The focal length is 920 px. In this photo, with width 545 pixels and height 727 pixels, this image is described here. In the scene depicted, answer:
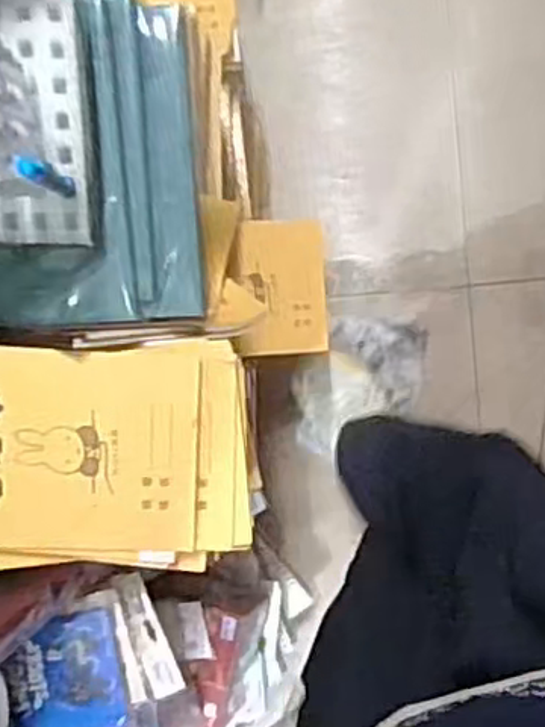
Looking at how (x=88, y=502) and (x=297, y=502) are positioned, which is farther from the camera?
(x=297, y=502)

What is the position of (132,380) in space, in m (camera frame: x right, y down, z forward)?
(-0.090, 0.013, 0.618)

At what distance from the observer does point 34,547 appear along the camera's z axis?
0.621m

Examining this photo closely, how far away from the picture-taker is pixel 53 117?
0.629 m

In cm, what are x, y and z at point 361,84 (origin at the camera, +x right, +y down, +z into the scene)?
(11.0, -33.4, 115.3)

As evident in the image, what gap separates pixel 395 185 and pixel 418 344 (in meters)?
0.195

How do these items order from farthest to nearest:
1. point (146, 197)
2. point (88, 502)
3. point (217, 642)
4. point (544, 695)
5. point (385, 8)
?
point (385, 8) > point (217, 642) > point (146, 197) > point (88, 502) > point (544, 695)

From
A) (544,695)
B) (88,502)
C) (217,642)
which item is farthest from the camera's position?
(217,642)

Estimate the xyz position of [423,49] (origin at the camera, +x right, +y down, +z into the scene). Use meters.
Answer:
(0.184, -0.375, 1.144)

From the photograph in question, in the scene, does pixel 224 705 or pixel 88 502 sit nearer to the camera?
pixel 88 502

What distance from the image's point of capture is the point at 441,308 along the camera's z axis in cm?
114.8

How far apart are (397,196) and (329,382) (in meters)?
0.249

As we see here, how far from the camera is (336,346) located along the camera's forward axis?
3.730ft

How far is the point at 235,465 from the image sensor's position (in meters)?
0.630

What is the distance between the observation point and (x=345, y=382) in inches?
43.11

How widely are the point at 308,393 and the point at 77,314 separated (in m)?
0.482

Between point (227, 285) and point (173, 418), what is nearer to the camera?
point (173, 418)

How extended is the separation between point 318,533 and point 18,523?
1.966ft

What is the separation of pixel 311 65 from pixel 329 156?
4.22 inches

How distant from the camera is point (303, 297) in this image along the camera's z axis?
923mm

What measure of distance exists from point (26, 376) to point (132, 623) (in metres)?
0.281

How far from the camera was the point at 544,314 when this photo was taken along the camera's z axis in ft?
3.730

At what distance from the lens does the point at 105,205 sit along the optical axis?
665 millimetres
